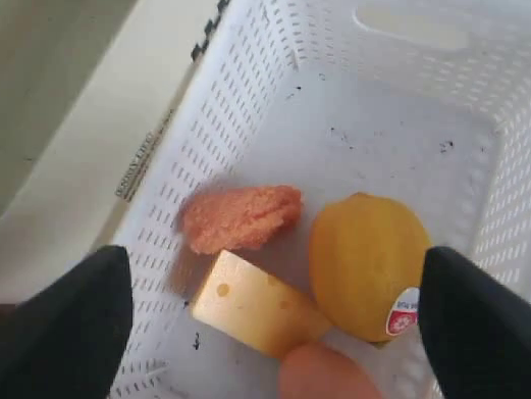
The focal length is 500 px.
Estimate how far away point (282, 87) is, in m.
0.30
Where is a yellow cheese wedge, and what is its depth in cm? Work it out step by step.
Position in the image: (241, 300)
Opposite edges: (245, 343), (280, 281)
Apparent size = sqrt((280 - 245)^2 + (343 - 281)^2) = 71 px
Physical size: about 3.1 cm
Distance from the camera = focal length * physical size / apparent size = 500 * 3.1 / 71 = 21.8 cm
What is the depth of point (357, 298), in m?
0.21
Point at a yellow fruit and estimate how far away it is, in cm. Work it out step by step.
Position in the image: (370, 243)
Opposite edges: (346, 331), (381, 197)
Apparent size = sqrt((381 - 346)^2 + (331 - 197)^2) = 138 px
Physical size: about 6.0 cm
Distance from the camera = focal length * physical size / apparent size = 500 * 6.0 / 138 = 21.7 cm
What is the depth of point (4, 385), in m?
0.07
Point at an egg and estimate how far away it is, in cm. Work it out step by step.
Position in the image: (318, 377)
Opposite edges: (279, 375), (366, 375)
Apparent size = 366 - 279 = 87 px
Physical size: about 3.9 cm
Distance from the camera = focal length * physical size / apparent size = 500 * 3.9 / 87 = 22.4 cm
